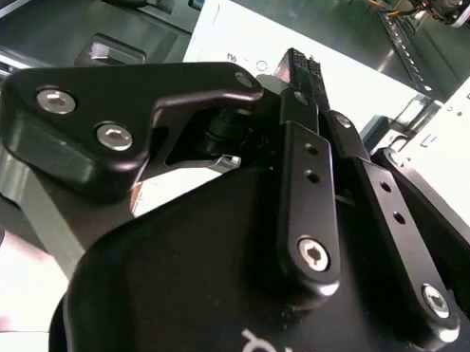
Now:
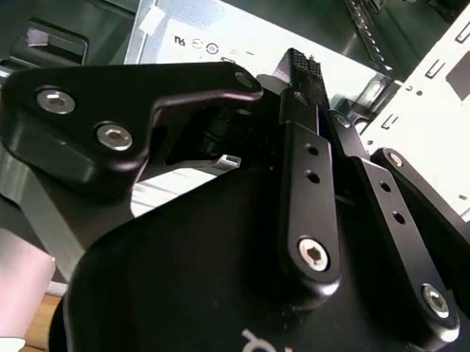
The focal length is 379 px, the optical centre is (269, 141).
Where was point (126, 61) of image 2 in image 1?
hidden
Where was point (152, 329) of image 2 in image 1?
on the gripper
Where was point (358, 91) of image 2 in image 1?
[398, 110]
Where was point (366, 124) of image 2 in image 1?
[405, 142]
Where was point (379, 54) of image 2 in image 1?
[418, 74]
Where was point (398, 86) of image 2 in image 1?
[438, 107]
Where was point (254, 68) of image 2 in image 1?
hidden
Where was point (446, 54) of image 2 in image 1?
out of view
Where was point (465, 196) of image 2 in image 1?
out of view
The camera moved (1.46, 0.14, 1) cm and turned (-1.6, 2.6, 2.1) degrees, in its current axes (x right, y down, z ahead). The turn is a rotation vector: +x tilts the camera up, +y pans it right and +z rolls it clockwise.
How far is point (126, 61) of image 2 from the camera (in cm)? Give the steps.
Same point in image 1: hidden, so can't triangulate
Depth ≈ 20.4 cm
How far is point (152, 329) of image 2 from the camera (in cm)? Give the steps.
Same point in image 1: it moves with the camera, so can't triangulate
Depth ≈ 5.3 cm
